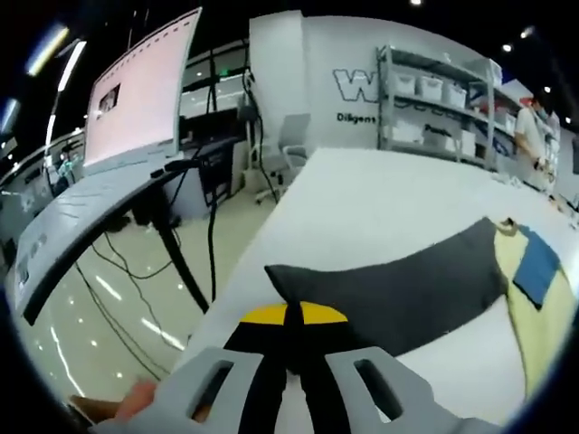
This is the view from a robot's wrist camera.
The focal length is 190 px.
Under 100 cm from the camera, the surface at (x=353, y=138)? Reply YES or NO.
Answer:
NO
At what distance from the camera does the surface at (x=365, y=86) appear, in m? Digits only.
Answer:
1.968
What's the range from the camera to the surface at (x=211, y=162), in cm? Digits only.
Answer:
180.6
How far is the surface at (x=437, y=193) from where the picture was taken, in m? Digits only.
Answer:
0.409
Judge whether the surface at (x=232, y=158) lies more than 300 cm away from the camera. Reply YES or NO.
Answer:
NO
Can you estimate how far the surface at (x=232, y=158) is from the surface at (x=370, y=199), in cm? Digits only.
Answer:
204.4
